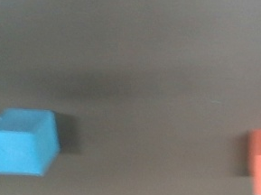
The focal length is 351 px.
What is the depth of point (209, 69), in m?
0.416
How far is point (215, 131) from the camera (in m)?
0.453
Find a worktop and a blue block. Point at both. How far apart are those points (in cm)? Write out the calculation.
Worktop: at (118, 18), depth ≈ 39.5 cm
Blue block: at (23, 140), depth ≈ 40.4 cm
Difference across the image ≈ 17.9 cm
Depth difference = 40.4 − 39.5 = 0.9 cm
Straight-line distance = √(difference across the image² + depth difference²) = √(17.9² + 0.9²) = 17.9 cm
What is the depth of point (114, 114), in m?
0.451
